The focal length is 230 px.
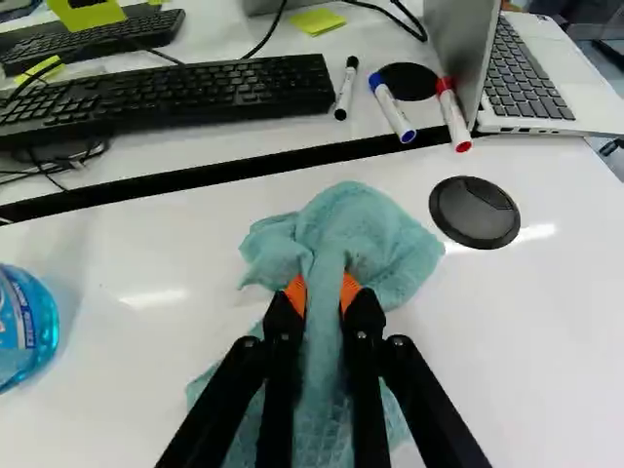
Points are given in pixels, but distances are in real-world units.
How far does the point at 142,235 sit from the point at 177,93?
0.183 meters

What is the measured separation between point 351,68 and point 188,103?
217mm

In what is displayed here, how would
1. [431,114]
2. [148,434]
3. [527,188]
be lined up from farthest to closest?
[431,114], [527,188], [148,434]

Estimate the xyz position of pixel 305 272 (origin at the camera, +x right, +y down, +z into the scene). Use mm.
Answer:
(-11, 21, 164)

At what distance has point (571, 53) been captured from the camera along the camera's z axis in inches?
13.21

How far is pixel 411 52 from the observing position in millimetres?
360

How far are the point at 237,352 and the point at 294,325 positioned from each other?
32 mm

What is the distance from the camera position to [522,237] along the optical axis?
0.751 feet

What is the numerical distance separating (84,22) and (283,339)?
45.3 centimetres

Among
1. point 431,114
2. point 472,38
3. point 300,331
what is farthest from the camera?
point 431,114

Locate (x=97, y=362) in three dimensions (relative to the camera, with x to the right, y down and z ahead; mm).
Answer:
(-186, 99, 189)

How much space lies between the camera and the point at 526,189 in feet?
0.827

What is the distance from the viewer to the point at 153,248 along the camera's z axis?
0.234 metres

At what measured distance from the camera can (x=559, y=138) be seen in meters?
0.283

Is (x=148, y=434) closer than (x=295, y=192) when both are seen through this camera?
Yes

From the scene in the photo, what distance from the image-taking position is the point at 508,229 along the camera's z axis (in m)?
0.229

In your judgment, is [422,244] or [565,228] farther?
[565,228]

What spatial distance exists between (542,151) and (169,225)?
0.436 m

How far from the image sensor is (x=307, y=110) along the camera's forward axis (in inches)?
11.64

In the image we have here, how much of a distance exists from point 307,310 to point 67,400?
214 mm

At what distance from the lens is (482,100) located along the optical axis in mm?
285

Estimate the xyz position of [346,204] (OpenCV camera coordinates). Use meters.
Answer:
(0.020, -0.031, 0.184)

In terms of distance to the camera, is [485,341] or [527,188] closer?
[485,341]
